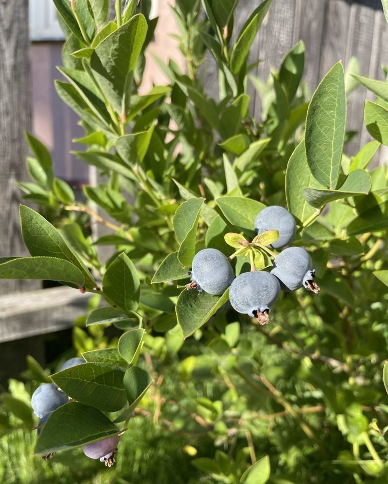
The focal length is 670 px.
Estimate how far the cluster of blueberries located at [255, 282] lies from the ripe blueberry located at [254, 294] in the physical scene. 0.4 centimeters
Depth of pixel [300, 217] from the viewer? 23.6 centimeters
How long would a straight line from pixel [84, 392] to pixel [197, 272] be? 5.1 centimeters
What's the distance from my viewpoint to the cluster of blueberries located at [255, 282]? 19.7 centimeters
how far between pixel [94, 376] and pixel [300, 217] 8.9 centimeters
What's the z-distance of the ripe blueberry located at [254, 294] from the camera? 19.6 centimeters
